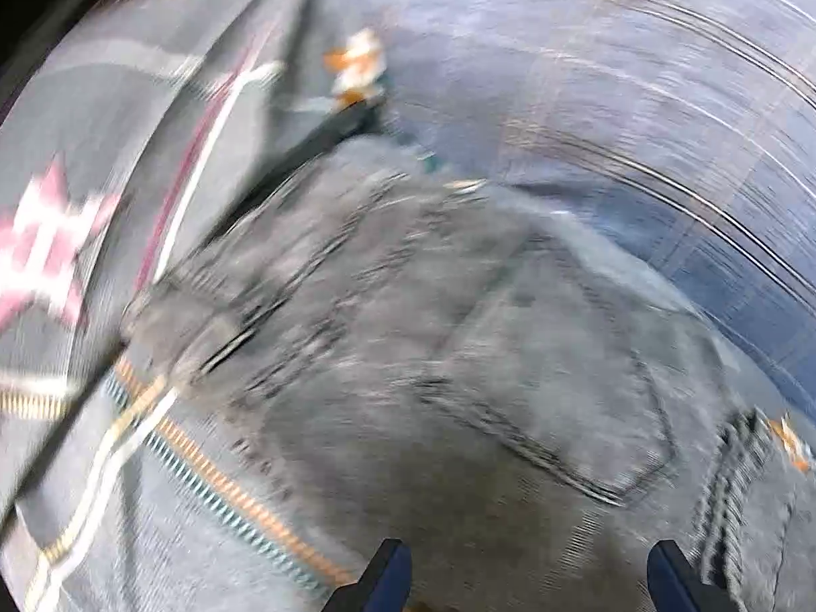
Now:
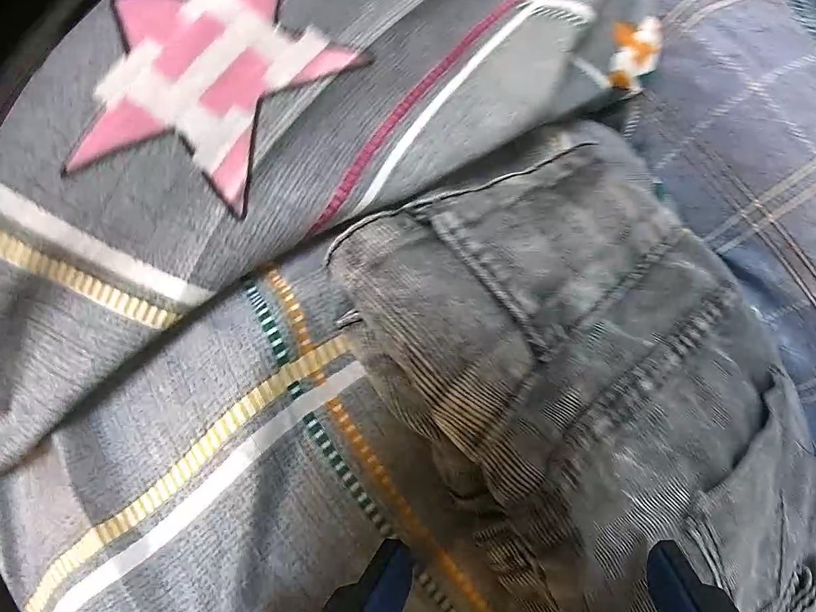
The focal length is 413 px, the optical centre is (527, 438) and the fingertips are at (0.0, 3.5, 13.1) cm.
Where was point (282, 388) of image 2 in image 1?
[127, 423]
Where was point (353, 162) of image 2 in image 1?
[141, 266]
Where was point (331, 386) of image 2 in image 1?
[159, 410]
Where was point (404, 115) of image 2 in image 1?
[166, 219]
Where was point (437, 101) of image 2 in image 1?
[187, 196]
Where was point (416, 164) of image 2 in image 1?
[180, 247]
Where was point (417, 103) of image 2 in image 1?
[173, 205]
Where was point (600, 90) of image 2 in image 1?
[328, 115]
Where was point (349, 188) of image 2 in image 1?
[143, 283]
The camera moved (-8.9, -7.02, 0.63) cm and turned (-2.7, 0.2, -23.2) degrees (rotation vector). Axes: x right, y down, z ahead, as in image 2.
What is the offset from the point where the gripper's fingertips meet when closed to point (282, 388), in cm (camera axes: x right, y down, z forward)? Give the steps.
Same point in image 1: (127, 423)
Lens distortion: too large to triangulate
Depth by eye ≈ 11.7 cm
Right of the camera ≈ -8.0 cm
Down from the camera ≈ -1.7 cm
Offset = (right, down, depth) − fingertips = (-8.0, -1.7, 11.7) − (0.0, 3.5, 13.1) = (-8.0, -5.2, -1.4) cm
Would the fingertips close on that exact spot? no
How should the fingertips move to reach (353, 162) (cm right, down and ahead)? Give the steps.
Same point in image 1: (141, 266)
Lens distortion: too large to triangulate
Depth by eye ≈ 11.5 cm
Right of the camera ≈ -6.3 cm
Down from the camera ≈ -10.0 cm
Offset = (right, down, depth) − fingertips = (-6.3, -10.0, 11.5) − (0.0, 3.5, 13.1) = (-6.3, -13.5, -1.6) cm
Would the fingertips close on that exact spot? no
